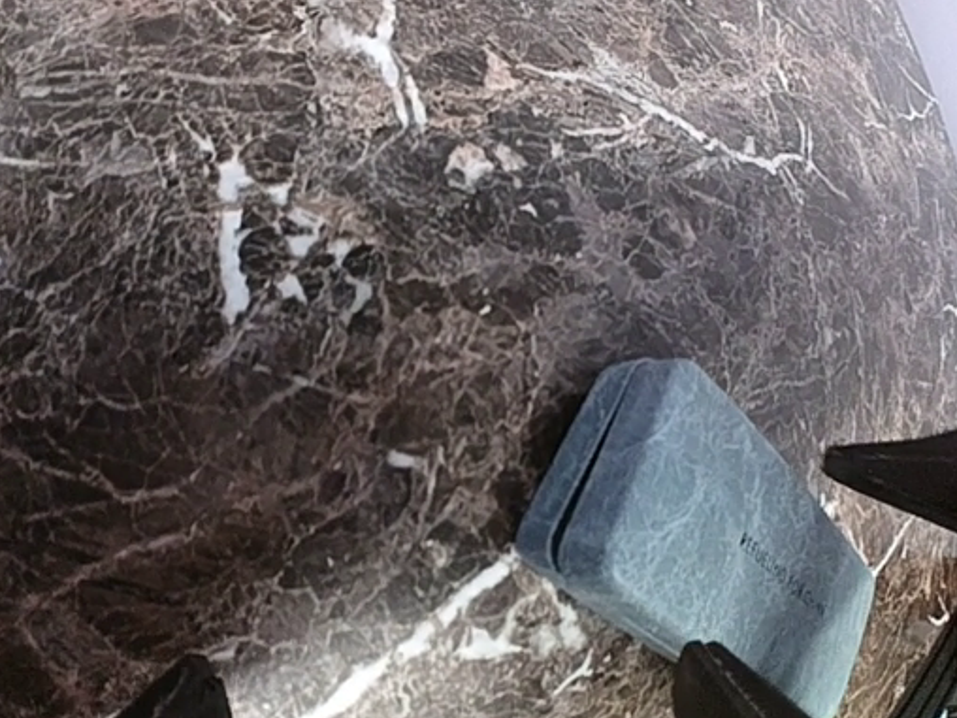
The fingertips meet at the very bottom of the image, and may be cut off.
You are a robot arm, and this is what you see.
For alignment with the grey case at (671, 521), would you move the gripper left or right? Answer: Right.
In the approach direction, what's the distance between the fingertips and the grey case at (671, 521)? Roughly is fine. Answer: 2 in.
